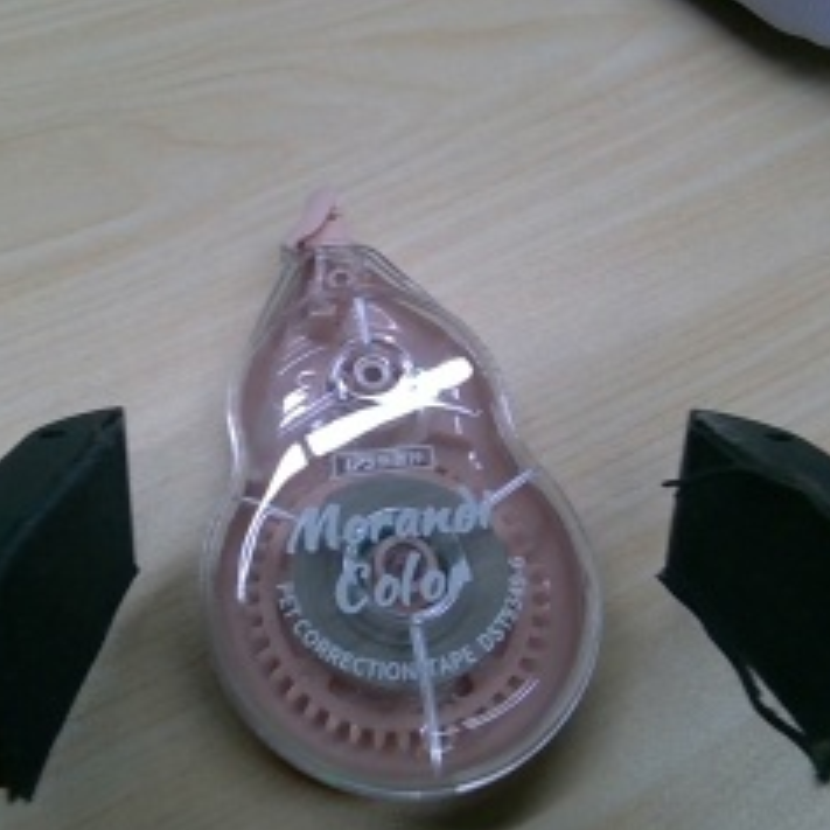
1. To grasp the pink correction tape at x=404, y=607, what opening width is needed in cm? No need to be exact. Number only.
5
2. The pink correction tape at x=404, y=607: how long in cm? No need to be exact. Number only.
7
